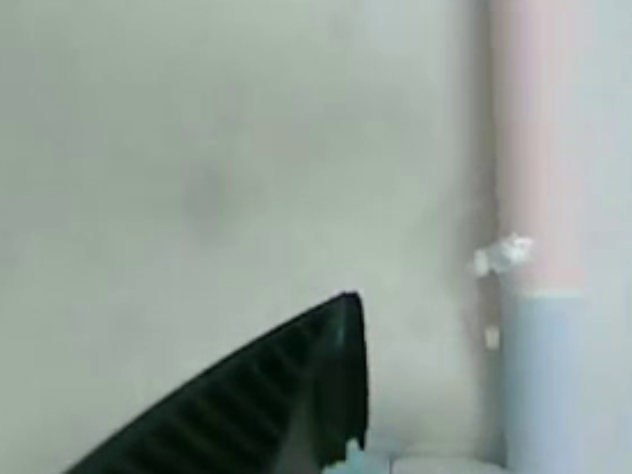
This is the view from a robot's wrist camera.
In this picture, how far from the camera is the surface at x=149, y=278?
Looks like 17.9 cm.

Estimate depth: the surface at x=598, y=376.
Maybe 17.5 cm.

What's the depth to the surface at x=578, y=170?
Estimated at 17.3 cm.

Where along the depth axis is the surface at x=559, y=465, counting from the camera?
It's 17.0 cm away.

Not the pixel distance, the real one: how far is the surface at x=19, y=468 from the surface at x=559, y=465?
Estimated: 9.0 cm.

